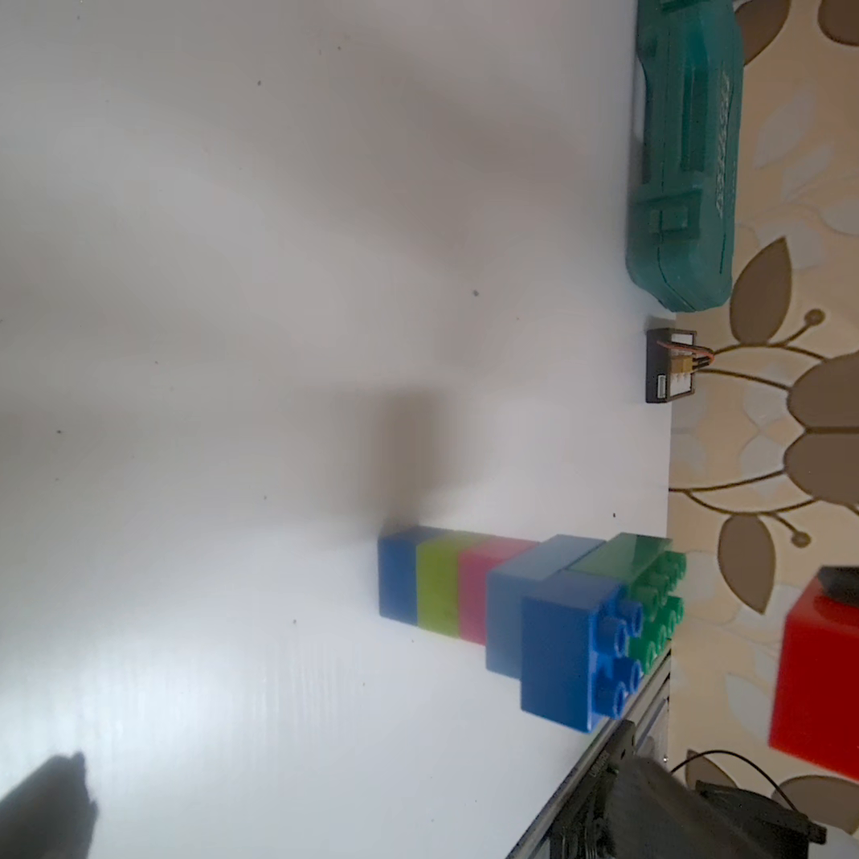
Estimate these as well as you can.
Input: For the green lego brick seen at column 438, row 554, what's the left/right correction for the gripper? Measure in metres. Digits only. Use signs: + is right.
Output: 0.032
Input: How far must I push the gripper forward so the fingertips line up with the green lego brick seen at column 438, row 554? Measure in metres. Digits only.
Output: 0.107
